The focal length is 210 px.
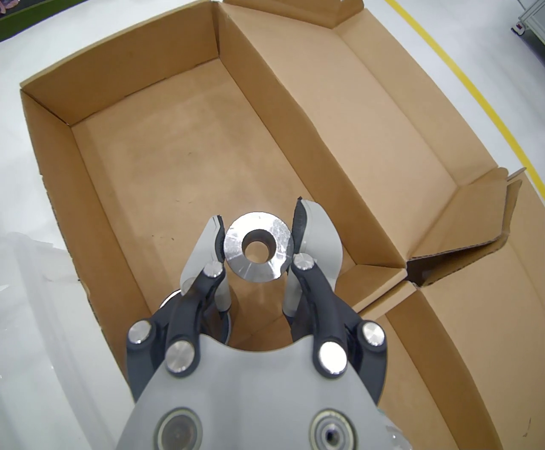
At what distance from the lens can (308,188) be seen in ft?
0.72

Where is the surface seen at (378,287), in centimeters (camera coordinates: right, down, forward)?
(8.2, 5.0, 14.2)

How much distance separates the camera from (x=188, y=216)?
0.699 ft

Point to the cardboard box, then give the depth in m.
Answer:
(140, 140), 0.228 m

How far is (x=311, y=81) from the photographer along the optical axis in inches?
7.65

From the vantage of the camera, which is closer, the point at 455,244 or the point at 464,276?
the point at 455,244

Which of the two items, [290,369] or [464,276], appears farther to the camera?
[464,276]

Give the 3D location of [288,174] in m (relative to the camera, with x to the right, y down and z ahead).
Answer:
(0.026, -0.047, 0.226)

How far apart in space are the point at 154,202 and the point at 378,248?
221 mm

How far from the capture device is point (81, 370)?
106 millimetres

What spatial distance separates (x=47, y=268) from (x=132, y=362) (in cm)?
11.3

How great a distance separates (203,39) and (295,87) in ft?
0.46

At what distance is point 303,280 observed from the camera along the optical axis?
0.274 ft

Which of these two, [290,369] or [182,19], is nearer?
[290,369]

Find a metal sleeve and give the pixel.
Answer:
[237,259]

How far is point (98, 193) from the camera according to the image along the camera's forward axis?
0.21 meters

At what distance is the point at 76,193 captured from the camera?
182 mm

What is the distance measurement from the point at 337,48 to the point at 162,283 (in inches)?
14.29

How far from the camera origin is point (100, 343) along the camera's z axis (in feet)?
0.43
